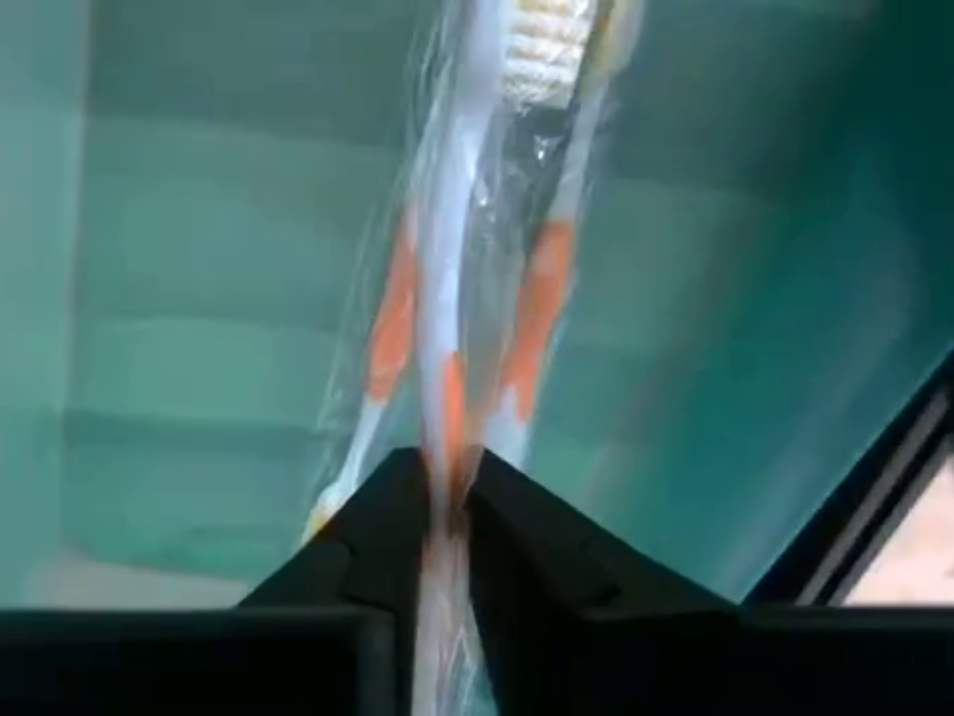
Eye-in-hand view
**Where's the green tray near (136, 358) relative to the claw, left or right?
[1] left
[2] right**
1

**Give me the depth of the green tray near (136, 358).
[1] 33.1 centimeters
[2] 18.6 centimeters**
2

